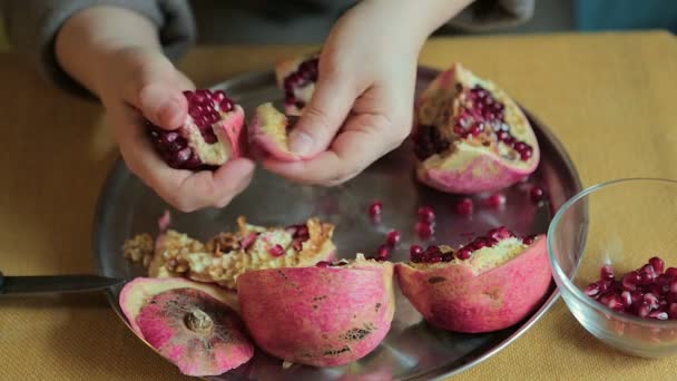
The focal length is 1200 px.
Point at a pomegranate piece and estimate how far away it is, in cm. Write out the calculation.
Pixel: (319, 310)
Opposite edges: (242, 314), (394, 306)
Apparent span = sqrt((394 - 242)^2 + (314 - 306)^2) = 152 px
Physical span: about 7.5 cm
Depth = focal length * physical span / apparent span = 1200 * 7.5 / 152 = 59.2 cm
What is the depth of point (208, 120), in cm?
62.0
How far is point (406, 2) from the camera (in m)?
0.692
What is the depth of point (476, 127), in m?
0.684
